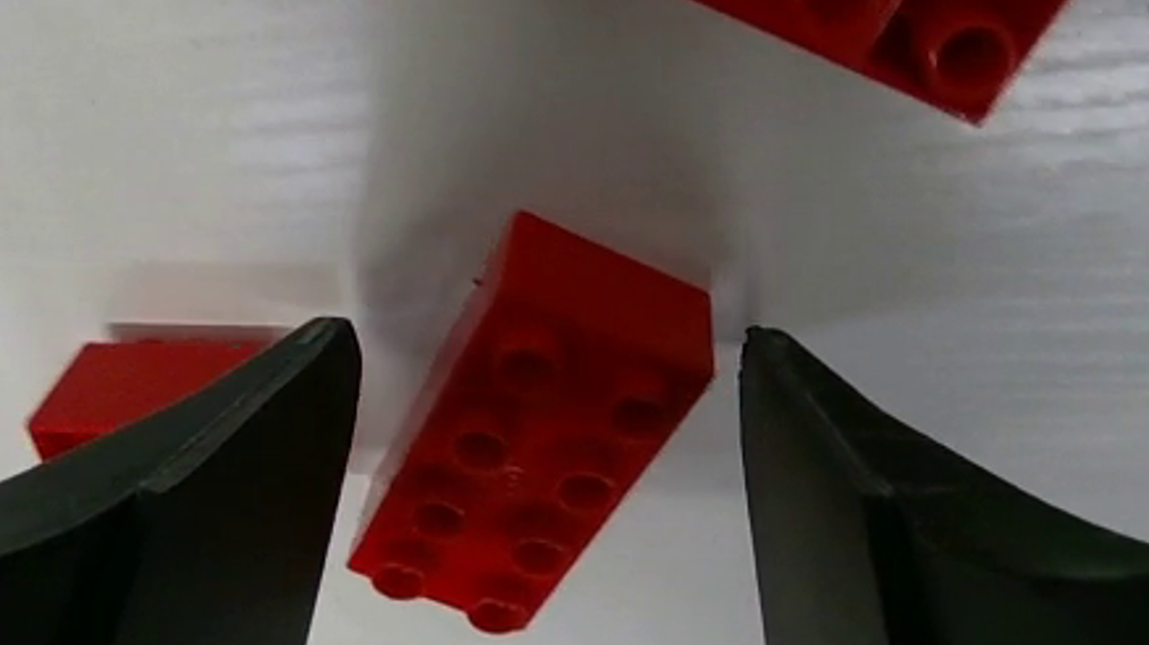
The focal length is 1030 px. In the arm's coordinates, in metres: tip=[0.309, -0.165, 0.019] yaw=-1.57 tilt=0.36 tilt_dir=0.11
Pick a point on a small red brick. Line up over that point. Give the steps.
Small red brick: pixel (541, 439)
Spot straight below the gripper: (535, 347)
Error right in the image ≈ 0.002 m
Error up in the image ≈ -0.006 m
Image right, in the arm's axes = (cos(yaw), sin(yaw)) = (cos(-1.57), sin(-1.57)) = (0.001, -1.000)
Image up, in the arm's axes = (-sin(yaw), cos(yaw)) = (1.000, 0.001)
Move = error right × image right + error up × image up = 0.002 × (0.001, -1.000) + (-0.006) × (1.000, 0.001) = (-0.006, -0.002) m
Goal = tip + move = (0.309, -0.165) + (-0.006, -0.002) = (0.303, -0.167) m
Distance to move = √((-0.006)² + (-0.002)²) = 0.006 m
Lined up already (within 0.02 m)? 0.006 < 0.02, so yes
